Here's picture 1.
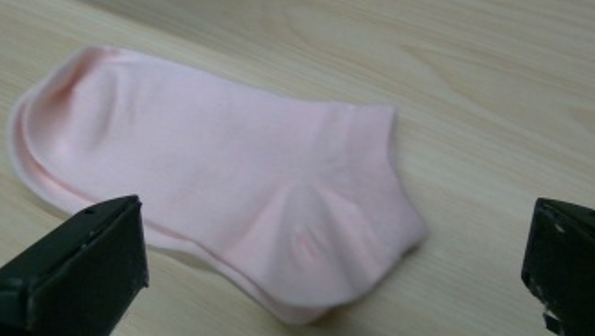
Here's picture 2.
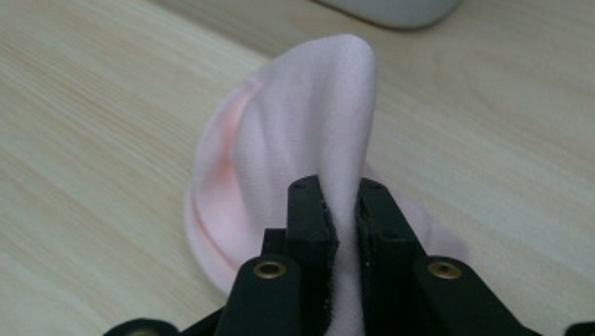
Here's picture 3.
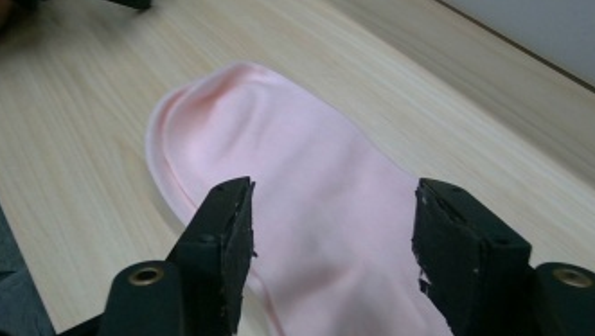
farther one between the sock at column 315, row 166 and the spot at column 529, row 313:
sock at column 315, row 166
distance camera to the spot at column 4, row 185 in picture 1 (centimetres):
18.3
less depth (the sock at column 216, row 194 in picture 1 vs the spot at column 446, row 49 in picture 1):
sock at column 216, row 194 in picture 1
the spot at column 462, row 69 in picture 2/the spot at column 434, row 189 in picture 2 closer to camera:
spot at column 434, row 189 in picture 2
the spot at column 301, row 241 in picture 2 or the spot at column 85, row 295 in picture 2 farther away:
spot at column 85, row 295 in picture 2
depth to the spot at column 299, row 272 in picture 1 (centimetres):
15.8
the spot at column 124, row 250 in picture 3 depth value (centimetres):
18.1
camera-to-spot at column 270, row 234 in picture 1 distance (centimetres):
16.6
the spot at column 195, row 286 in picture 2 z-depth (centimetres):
15.0
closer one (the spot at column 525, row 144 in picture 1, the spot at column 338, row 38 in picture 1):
spot at column 525, row 144 in picture 1
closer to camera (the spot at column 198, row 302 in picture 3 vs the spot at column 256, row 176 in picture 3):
spot at column 198, row 302 in picture 3
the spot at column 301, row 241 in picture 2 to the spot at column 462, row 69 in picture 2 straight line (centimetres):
14.7
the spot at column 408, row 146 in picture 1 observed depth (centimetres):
18.3
